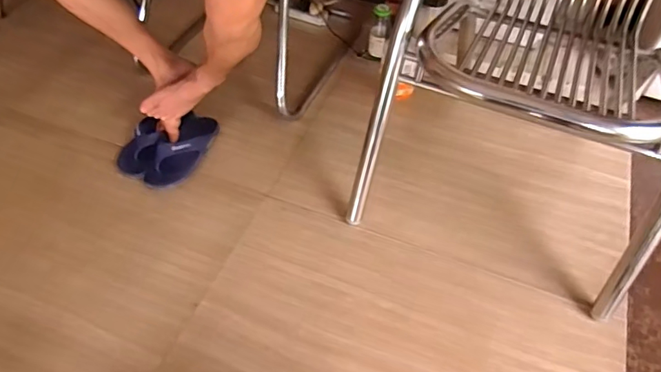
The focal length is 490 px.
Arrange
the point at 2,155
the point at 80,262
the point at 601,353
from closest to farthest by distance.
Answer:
the point at 601,353 < the point at 80,262 < the point at 2,155

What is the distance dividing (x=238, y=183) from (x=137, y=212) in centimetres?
24.1

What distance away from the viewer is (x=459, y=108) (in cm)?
139.6

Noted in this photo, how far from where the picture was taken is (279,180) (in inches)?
47.31

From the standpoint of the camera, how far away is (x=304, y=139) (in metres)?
1.302

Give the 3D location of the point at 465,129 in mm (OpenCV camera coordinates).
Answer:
(379, -159, 1367)

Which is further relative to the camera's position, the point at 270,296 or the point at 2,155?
the point at 2,155

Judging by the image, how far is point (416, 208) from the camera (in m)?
1.190

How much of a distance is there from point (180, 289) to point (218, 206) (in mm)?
219

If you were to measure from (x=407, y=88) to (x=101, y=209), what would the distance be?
2.773 feet

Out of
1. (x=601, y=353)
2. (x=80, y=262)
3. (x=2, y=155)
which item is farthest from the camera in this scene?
(x=2, y=155)

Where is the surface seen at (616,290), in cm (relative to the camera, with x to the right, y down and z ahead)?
(55.0, 20.2, 93.4)

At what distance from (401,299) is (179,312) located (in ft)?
1.472

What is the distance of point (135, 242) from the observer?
42.25 inches

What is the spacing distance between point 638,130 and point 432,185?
1.765 ft

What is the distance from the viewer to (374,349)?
36.35 inches

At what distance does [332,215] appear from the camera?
114.3 cm

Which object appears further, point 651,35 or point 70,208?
point 651,35

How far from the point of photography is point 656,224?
0.843 meters

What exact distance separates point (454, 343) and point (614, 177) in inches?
25.72

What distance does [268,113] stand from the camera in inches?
53.56

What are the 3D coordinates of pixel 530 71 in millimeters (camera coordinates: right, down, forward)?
(544, -311, 1318)

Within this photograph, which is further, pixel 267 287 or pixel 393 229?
pixel 393 229
